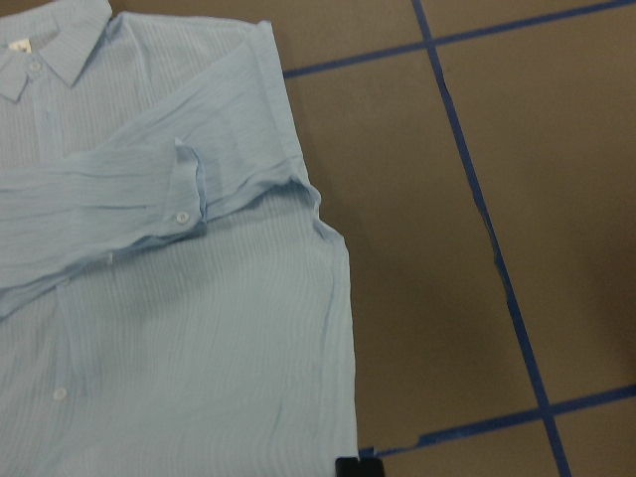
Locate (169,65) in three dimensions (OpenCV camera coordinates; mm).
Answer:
(-172, -198, 528)

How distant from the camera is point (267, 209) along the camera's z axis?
1.561 ft

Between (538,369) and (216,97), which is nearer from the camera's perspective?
(538,369)

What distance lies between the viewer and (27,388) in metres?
0.44

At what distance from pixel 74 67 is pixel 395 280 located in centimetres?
44.0

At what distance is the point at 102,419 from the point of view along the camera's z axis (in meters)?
0.43

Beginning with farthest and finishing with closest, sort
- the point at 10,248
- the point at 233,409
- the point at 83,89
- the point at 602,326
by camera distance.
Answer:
1. the point at 83,89
2. the point at 10,248
3. the point at 602,326
4. the point at 233,409

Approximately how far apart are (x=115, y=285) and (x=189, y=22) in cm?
31.8

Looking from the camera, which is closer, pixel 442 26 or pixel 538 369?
pixel 538 369

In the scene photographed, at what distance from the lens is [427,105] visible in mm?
501

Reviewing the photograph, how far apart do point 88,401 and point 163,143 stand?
0.27m

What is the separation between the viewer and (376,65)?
1.699 feet

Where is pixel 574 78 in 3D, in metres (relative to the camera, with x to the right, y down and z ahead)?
(0.280, -0.174, 0.502)

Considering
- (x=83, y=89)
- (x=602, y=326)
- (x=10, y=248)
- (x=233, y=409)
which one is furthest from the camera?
(x=83, y=89)

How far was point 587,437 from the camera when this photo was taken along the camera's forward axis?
0.41 metres

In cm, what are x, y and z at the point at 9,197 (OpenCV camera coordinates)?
(-33.1, -4.2, 48.9)

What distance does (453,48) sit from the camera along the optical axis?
20.43 inches

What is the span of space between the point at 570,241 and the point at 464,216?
106 millimetres

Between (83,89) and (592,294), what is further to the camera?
(83,89)

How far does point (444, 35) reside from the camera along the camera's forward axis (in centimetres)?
52.4

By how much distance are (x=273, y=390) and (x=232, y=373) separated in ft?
0.14

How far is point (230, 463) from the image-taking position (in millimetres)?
368

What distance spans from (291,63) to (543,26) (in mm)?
289
